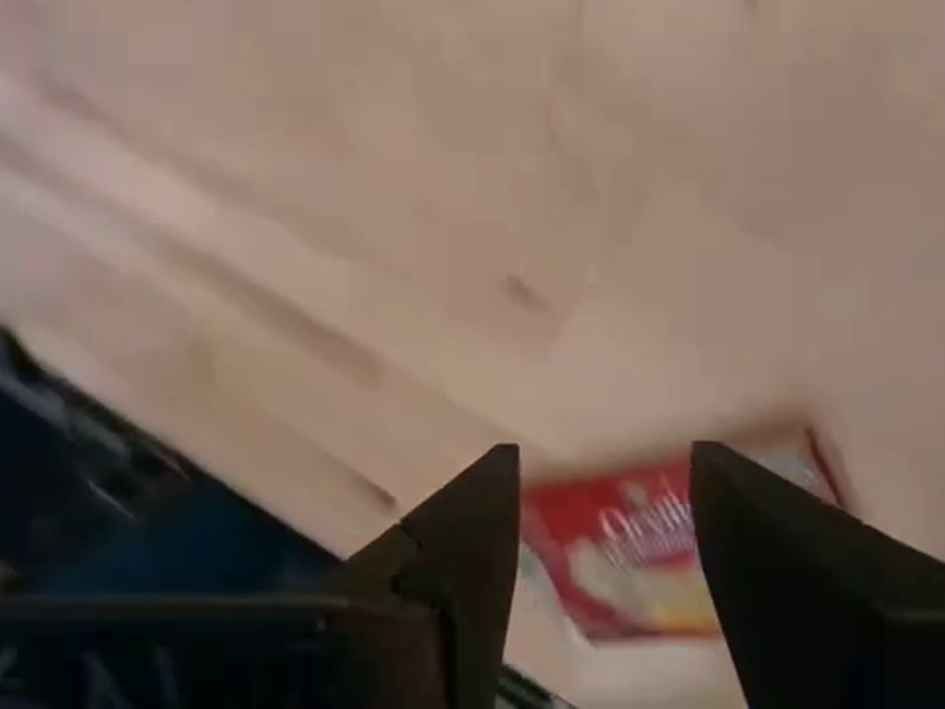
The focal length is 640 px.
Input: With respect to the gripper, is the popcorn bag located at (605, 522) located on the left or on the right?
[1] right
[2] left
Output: 1
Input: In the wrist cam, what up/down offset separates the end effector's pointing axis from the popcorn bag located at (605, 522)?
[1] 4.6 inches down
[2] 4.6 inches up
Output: 1
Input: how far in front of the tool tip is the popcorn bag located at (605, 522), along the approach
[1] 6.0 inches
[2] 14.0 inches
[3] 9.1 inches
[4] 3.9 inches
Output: 1
